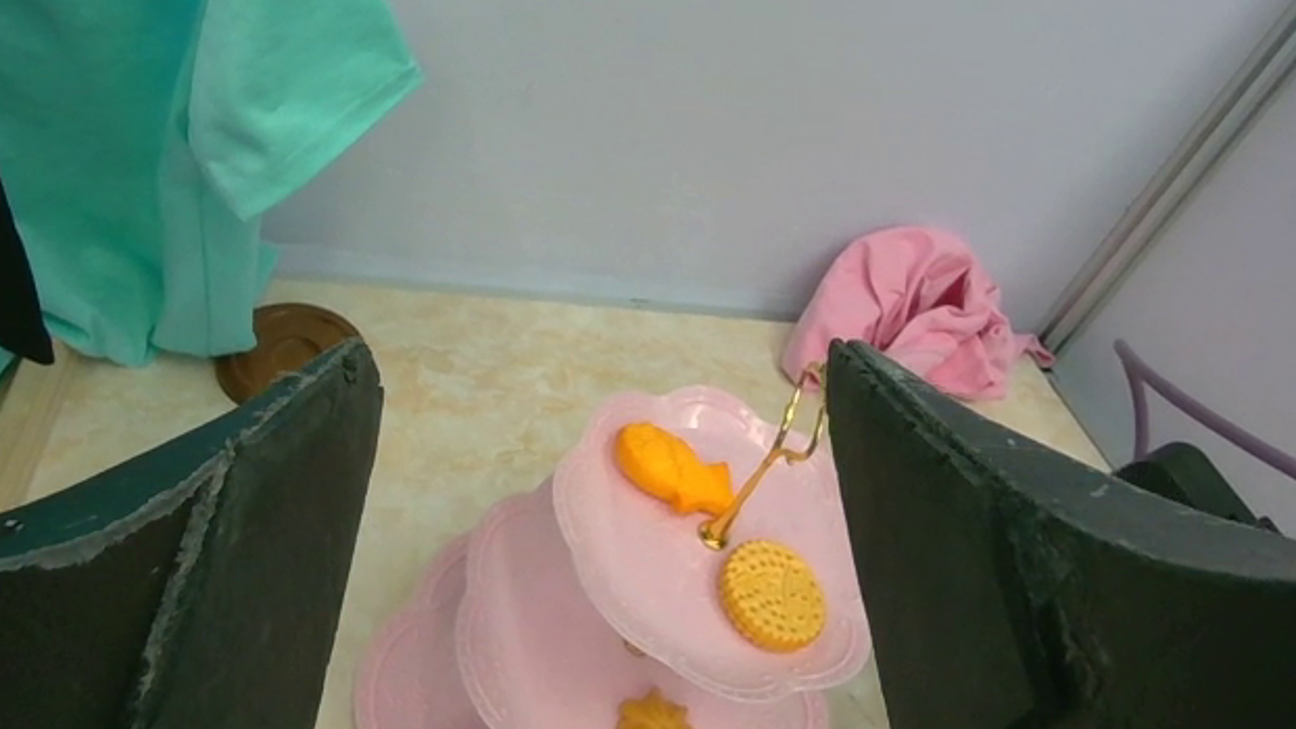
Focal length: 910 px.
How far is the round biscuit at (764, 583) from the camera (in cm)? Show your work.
Real size ≈ 4.7 cm
Opposite edges: (745, 544), (798, 651)
Size in the image = sqrt((798 - 745)^2 + (651 - 544)^2) = 119 px
Depth = focal length * real size / size in the image = 910 * 4.7 / 119 = 35.9 cm
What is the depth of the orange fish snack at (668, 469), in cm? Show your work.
Real size ≈ 6.1 cm
Opposite edges: (617, 440), (733, 507)
Size in the image = sqrt((733 - 617)^2 + (507 - 440)^2) = 134 px
Depth = focal length * real size / size in the image = 910 * 6.1 / 134 = 41.4 cm
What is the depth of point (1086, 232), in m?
0.94
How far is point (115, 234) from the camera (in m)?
0.59
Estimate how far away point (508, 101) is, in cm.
72.6
